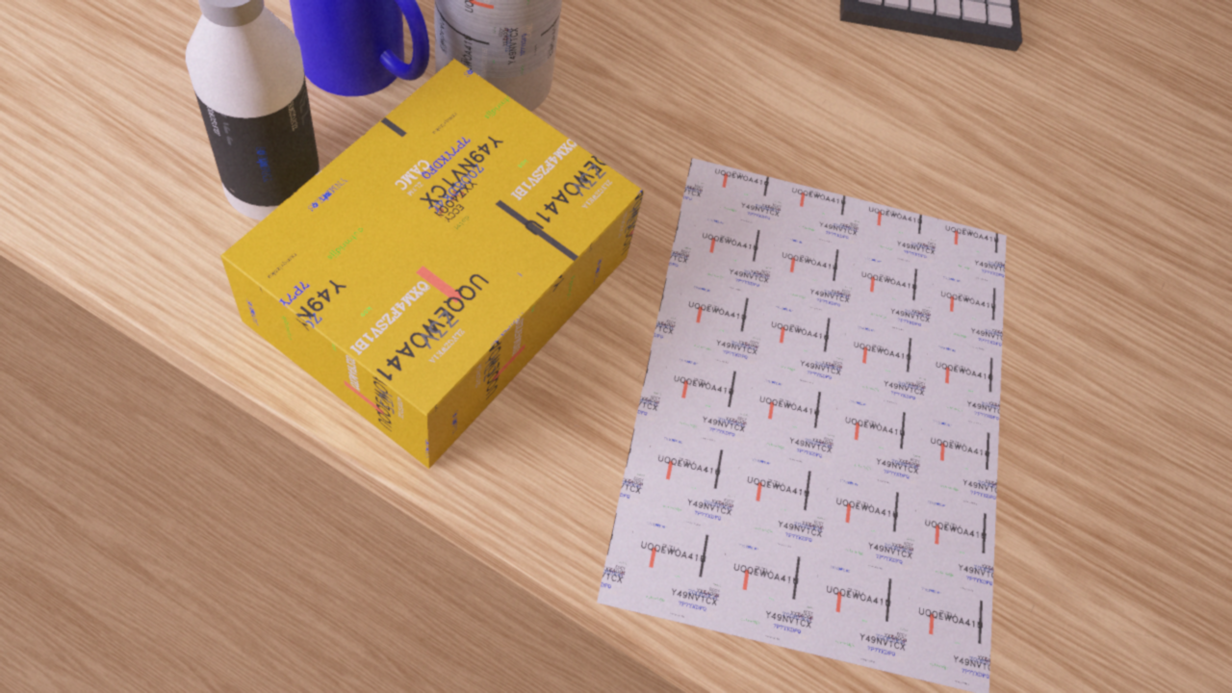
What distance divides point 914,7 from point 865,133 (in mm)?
111

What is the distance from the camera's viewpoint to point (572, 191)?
2.016 ft

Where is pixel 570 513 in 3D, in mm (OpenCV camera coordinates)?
(-24, 89, 603)

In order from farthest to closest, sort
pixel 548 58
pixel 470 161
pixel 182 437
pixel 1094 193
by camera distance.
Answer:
pixel 182 437
pixel 1094 193
pixel 548 58
pixel 470 161

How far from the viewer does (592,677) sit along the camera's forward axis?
1.42 meters

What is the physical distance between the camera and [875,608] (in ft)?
1.97

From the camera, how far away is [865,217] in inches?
28.39

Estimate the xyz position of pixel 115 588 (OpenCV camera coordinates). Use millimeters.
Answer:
(-619, 300, 1395)

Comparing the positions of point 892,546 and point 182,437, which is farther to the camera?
point 182,437

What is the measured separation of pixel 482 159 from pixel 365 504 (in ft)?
3.15

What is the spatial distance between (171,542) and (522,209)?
102.4 centimetres

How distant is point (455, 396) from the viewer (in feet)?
1.84

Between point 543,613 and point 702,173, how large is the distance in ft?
2.86

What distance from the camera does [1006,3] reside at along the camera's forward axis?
0.81 m

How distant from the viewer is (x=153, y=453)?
1480 millimetres

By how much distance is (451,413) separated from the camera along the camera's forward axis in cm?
57.4

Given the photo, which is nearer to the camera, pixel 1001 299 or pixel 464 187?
pixel 464 187
